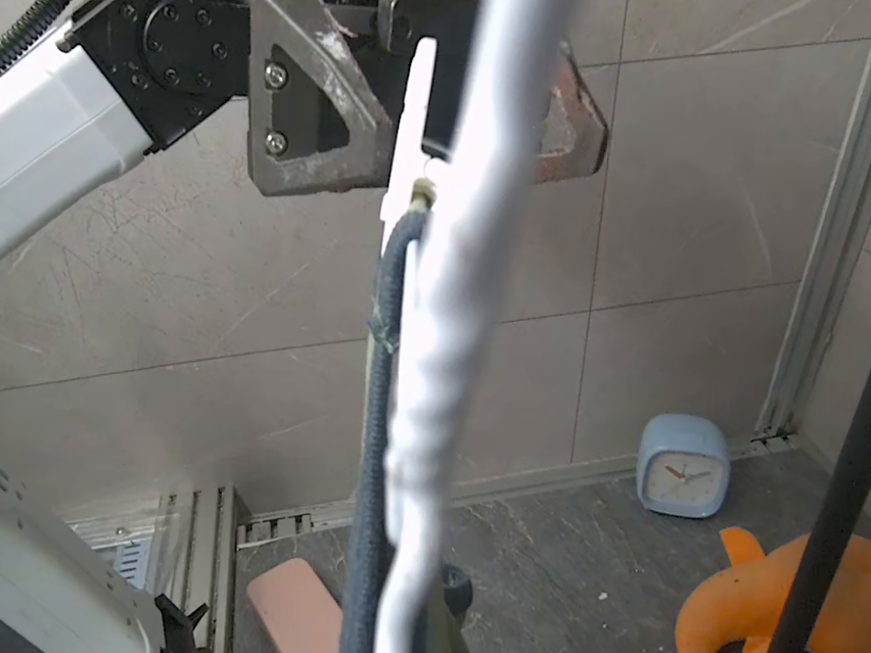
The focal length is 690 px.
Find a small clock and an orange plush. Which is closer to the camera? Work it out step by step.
Small clock: pixel (681, 464), depth ~ 73.7 cm
Orange plush: pixel (870, 603), depth ~ 58.1 cm
Depths: 58.1 < 73.7
Closer: orange plush
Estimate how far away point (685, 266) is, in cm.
77.6
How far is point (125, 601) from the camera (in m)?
0.474
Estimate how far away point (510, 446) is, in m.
0.873
